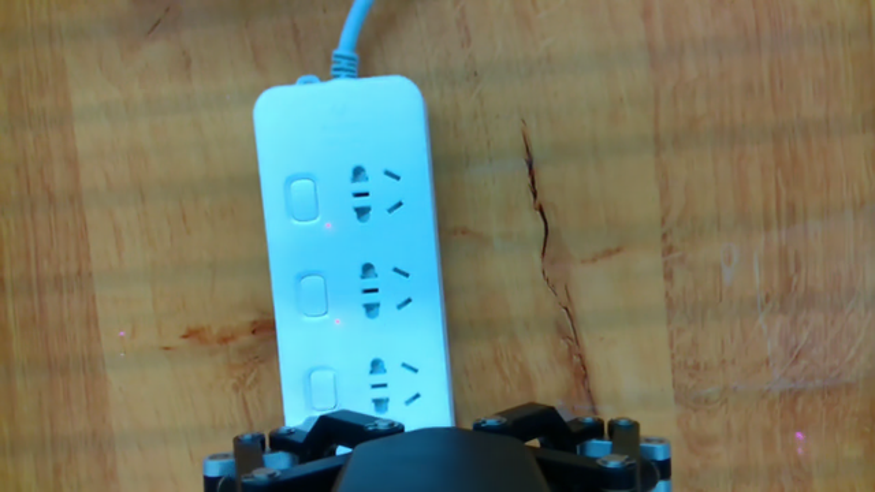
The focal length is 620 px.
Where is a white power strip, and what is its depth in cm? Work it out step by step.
Location: (409, 205)
Endpoints: (265, 227), (434, 210)
Apparent span = sqrt((434 - 265)^2 + (227 - 210)^2) = 170 px
Real span ≈ 7.4 cm
Depth = focal length * real span / apparent span = 620 * 7.4 / 170 = 27.0 cm
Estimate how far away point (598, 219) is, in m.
0.293
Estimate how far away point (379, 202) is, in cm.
26.7
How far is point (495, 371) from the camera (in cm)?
29.9
